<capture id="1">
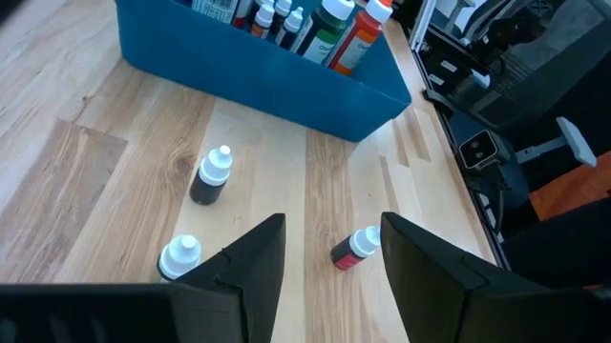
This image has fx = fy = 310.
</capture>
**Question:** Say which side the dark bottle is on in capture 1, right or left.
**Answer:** Left

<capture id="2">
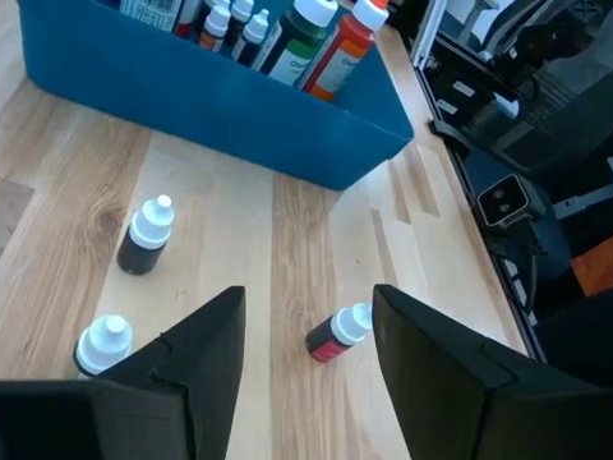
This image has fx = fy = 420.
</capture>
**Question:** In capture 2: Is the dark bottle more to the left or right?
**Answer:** Left

